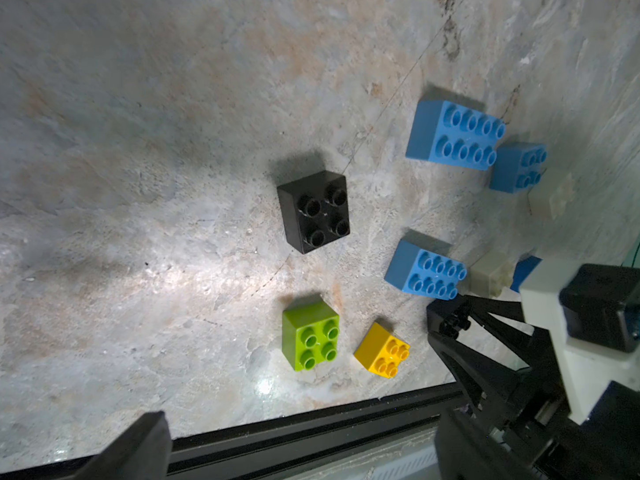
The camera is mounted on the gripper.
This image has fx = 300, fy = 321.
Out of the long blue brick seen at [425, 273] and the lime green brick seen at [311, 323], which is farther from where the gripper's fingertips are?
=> The long blue brick.
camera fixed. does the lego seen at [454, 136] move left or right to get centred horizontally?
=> Left.
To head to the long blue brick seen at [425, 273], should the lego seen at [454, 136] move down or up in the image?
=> Down.
